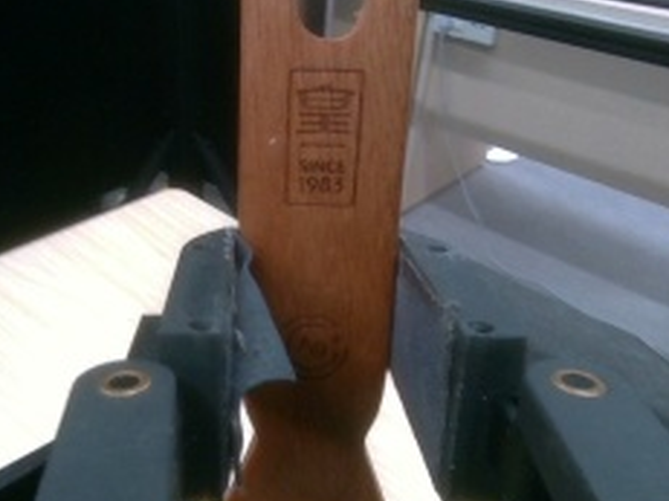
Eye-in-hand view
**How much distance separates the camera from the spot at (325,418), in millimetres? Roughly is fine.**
approx. 103 mm

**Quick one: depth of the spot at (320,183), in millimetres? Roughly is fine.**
approx. 94 mm

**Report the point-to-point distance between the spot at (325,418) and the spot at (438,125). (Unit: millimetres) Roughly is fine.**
approx. 1973 mm

